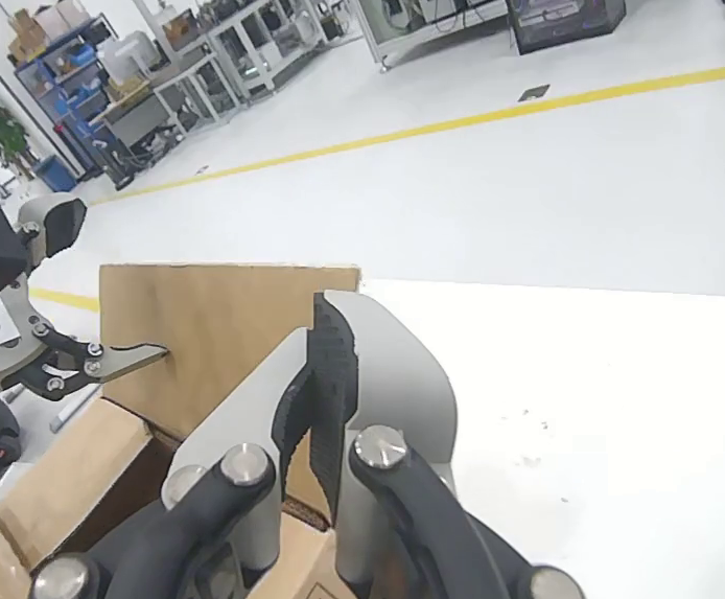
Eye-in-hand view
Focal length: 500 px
The camera's distance to the point at [556, 376] comes out to 0.439 m.
Comparing how far the point at [288, 206] and the point at [595, 499] are from the camera, the farther is the point at [288, 206].
Along the camera's viewing axis, the point at [177, 377] is 0.317 m out.
